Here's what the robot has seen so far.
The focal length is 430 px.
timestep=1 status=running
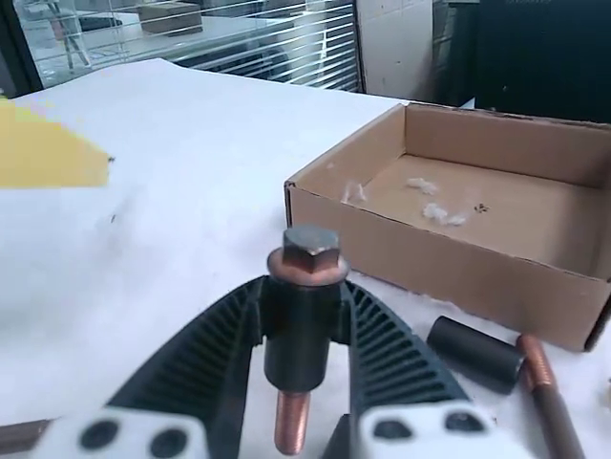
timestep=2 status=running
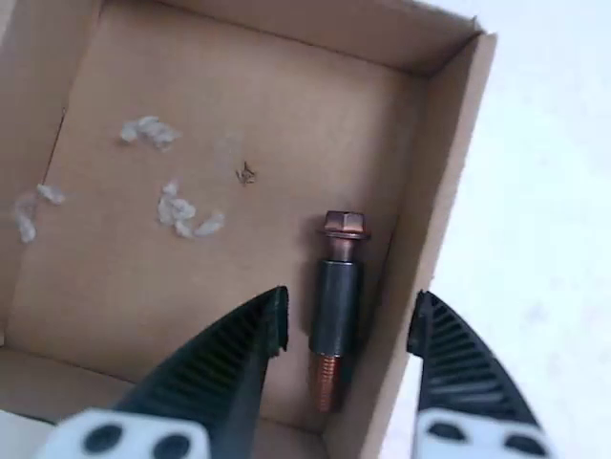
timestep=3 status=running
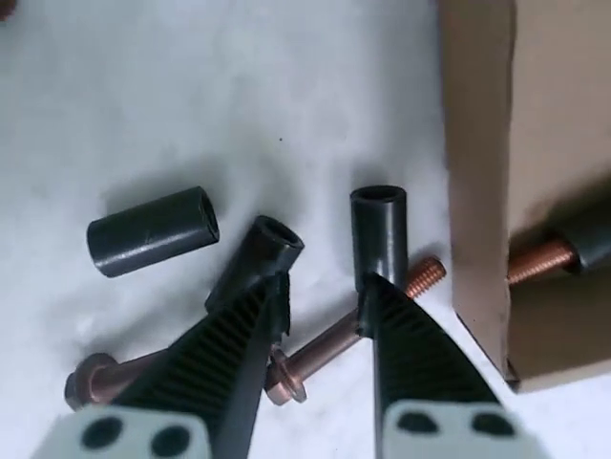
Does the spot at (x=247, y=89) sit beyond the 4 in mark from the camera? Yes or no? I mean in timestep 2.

Yes.

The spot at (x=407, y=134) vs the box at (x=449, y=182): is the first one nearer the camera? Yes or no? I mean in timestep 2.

No.

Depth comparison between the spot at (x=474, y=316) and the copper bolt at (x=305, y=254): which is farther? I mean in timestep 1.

The spot at (x=474, y=316).

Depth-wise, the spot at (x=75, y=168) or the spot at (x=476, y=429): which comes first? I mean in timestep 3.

The spot at (x=476, y=429).

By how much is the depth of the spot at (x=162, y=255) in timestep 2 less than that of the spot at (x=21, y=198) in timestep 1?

6.0 in.

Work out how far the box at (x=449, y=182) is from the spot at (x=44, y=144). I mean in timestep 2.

6.1 in.

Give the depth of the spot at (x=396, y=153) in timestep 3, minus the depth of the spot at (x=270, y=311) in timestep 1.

1.1 in.

